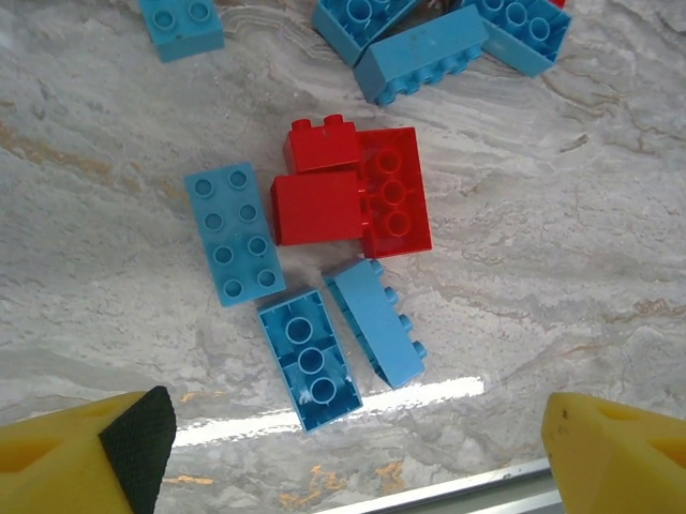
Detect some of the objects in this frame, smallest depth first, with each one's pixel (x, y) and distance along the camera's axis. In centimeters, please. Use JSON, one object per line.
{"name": "blue toy brick", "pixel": [178, 29], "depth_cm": 19.0}
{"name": "red toy brick", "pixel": [309, 208], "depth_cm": 19.4}
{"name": "red toy brick", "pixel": [334, 145], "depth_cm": 19.6}
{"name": "blue toy brick", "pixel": [234, 230], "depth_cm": 19.8}
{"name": "blue toy brick", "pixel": [368, 307], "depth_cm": 20.0}
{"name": "blue toy brick", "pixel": [302, 338], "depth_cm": 20.4}
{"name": "blue toy brick", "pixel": [430, 50], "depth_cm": 20.7}
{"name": "blue toy brick", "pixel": [349, 27], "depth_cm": 21.1}
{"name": "red toy brick", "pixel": [393, 208], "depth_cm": 21.2}
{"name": "blue toy brick", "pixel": [528, 36], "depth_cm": 23.2}

